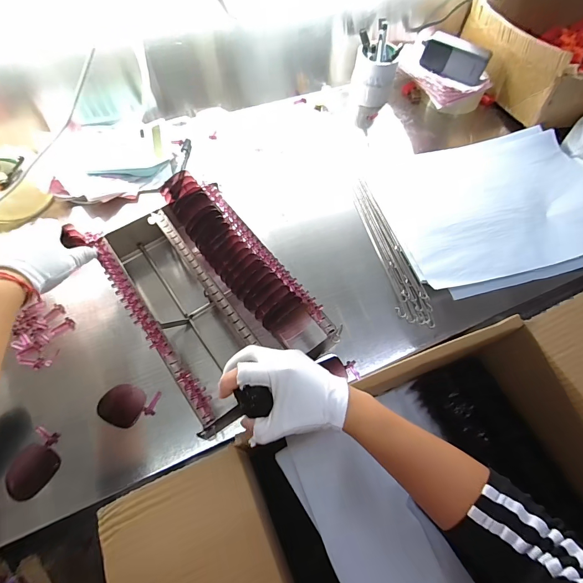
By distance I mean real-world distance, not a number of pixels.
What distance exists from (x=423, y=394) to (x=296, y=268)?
0.293m

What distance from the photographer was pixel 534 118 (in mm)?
691

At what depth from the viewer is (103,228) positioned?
59.4 centimetres

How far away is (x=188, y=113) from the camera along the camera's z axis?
2.342 ft

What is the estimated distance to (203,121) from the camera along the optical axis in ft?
2.270

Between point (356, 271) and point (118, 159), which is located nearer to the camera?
point (356, 271)

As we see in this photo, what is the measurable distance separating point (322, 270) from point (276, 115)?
406 mm

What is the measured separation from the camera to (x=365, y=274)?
1.742ft

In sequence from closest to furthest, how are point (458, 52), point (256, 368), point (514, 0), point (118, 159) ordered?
point (256, 368)
point (118, 159)
point (458, 52)
point (514, 0)

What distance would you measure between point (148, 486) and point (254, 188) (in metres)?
0.481

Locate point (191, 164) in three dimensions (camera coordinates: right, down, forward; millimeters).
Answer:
(-185, -234, 638)

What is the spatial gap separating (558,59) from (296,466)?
799mm

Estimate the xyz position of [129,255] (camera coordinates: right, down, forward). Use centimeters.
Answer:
(-24.9, -5.6, 53.2)

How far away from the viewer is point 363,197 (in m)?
0.613

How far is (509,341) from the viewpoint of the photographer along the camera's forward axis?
49.4 cm

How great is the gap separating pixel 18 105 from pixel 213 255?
1.691 feet

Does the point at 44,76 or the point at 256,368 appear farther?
the point at 44,76

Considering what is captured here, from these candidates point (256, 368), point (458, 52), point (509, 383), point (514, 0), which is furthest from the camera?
point (514, 0)

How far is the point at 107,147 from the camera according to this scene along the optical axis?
0.611m

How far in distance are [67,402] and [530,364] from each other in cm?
67.8

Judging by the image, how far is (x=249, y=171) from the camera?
0.655 meters

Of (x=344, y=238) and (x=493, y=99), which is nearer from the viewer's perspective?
(x=344, y=238)

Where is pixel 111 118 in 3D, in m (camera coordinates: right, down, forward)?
(-0.342, -0.328, 0.655)
